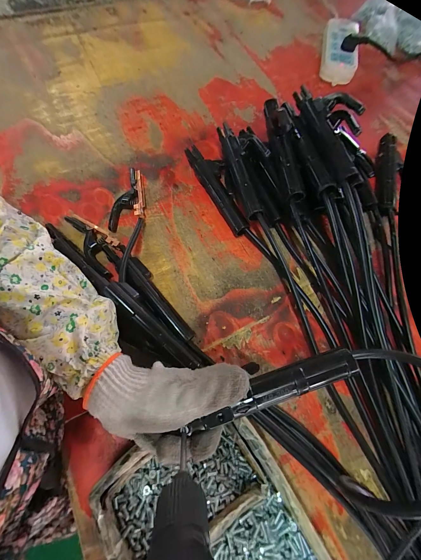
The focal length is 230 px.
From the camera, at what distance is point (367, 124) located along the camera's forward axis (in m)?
0.493

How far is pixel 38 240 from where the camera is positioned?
9.40 inches

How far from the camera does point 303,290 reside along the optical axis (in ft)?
1.235

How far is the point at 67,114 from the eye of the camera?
0.463 metres

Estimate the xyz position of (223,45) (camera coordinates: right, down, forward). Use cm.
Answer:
(3.4, -60.4, 59.6)

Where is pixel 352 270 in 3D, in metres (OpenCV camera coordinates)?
(0.217, -0.015, 0.352)

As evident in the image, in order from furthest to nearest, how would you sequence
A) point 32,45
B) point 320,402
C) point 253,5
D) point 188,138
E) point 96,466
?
1. point 253,5
2. point 32,45
3. point 188,138
4. point 320,402
5. point 96,466

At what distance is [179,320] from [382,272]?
1.115 ft

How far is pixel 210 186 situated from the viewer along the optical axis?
0.410 metres

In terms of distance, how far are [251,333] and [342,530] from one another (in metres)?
0.249

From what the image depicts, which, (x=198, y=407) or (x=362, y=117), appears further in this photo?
(x=362, y=117)

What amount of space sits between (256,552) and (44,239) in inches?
15.35

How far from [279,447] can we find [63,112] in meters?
0.694

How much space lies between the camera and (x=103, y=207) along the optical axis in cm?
39.9

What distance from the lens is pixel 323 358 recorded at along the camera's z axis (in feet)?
0.766

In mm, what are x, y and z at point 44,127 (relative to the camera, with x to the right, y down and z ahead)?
(-324, -299, 452)

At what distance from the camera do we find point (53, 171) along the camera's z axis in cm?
42.1

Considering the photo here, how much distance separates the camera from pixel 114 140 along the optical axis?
0.449m

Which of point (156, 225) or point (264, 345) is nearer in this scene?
point (264, 345)

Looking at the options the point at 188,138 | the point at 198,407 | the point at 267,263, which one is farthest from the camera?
the point at 188,138

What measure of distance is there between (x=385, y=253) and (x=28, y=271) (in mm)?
500

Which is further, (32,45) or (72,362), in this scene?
(32,45)

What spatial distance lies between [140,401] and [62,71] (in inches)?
27.11
